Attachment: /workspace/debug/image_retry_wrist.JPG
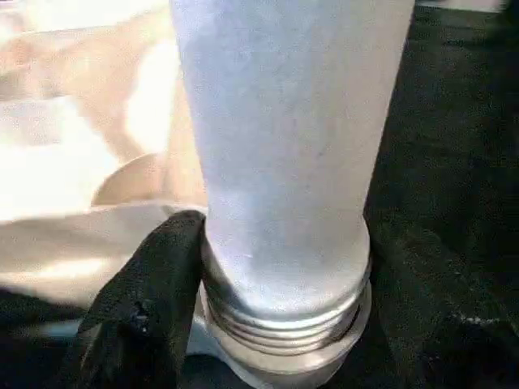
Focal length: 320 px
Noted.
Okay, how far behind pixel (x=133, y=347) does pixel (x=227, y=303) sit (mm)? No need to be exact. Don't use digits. twenty-four millimetres
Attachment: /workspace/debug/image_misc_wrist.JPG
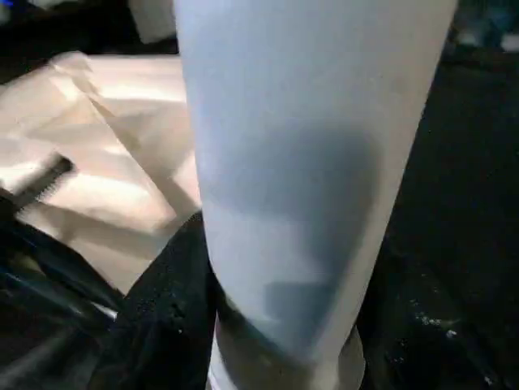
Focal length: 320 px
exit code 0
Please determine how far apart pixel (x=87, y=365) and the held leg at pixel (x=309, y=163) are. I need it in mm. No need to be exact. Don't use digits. one hundred seventy-five millimetres
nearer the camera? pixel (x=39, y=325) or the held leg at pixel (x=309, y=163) the held leg at pixel (x=309, y=163)
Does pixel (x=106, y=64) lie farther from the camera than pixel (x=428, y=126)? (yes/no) yes
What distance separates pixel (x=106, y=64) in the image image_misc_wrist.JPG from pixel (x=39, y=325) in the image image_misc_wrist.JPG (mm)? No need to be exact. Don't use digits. three hundred forty-six millimetres
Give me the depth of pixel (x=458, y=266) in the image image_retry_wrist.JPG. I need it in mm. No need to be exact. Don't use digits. seventy-one millimetres
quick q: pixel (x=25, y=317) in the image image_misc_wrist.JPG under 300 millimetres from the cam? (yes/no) yes
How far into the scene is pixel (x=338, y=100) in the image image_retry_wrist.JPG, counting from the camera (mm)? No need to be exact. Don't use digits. fifty-five millimetres
